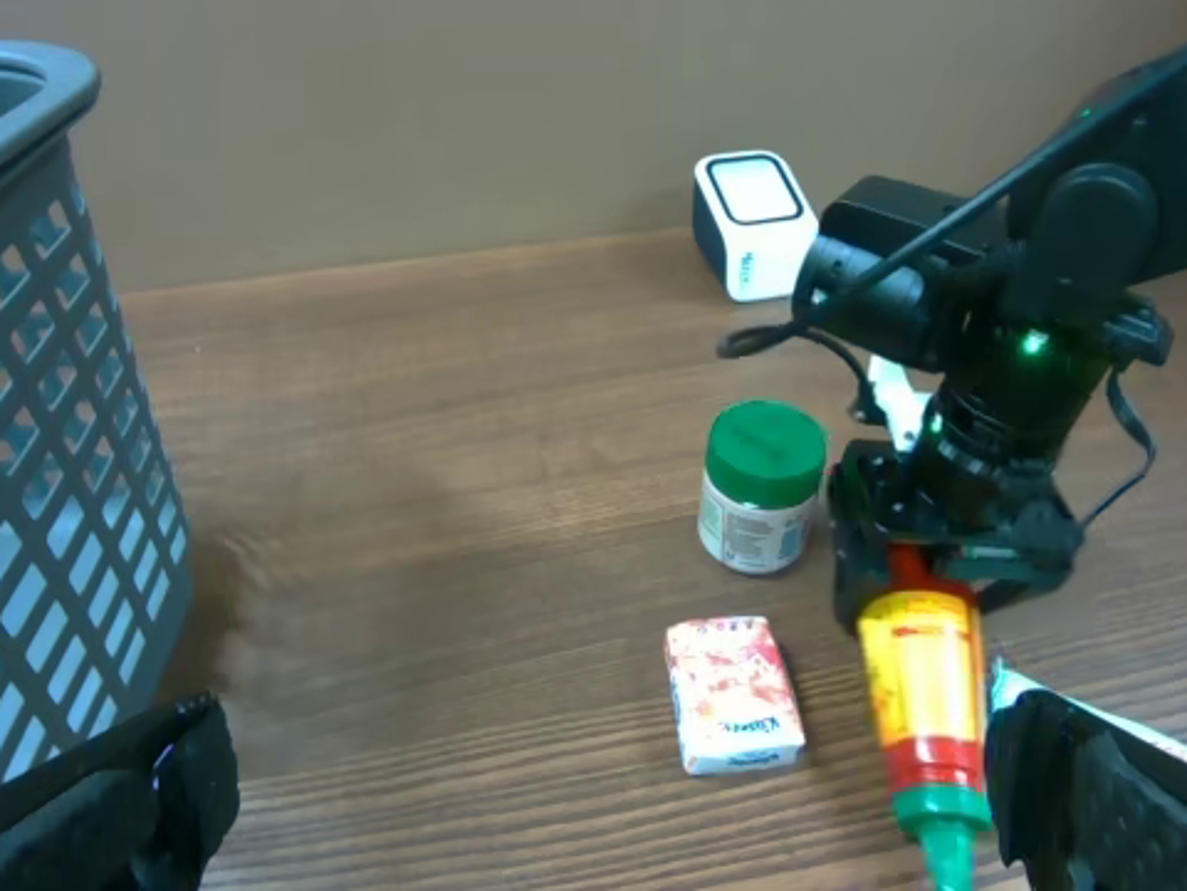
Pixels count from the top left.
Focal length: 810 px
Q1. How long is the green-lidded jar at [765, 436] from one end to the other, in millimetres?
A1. That's around 98mm.

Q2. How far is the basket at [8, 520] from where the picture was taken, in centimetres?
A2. The basket at [8, 520] sits about 27.7cm away.

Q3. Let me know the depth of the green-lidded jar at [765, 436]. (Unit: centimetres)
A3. Roughly 44.8cm.

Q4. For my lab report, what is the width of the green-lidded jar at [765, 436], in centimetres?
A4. Around 6.1cm, I'd say.

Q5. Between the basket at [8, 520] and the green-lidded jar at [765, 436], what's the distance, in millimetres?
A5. Close to 341mm.

